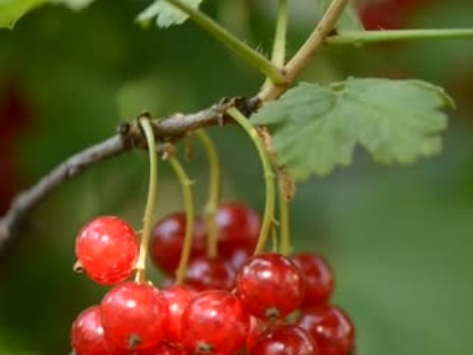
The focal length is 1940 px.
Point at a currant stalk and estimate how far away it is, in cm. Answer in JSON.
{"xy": [148, 198], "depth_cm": 24.8}
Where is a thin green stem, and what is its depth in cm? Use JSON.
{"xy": [426, 34], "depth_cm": 24.2}
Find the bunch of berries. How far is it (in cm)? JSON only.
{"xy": [212, 318], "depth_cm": 23.9}
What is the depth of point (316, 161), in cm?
23.6
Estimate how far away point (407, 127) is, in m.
0.239
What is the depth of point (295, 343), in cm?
24.3
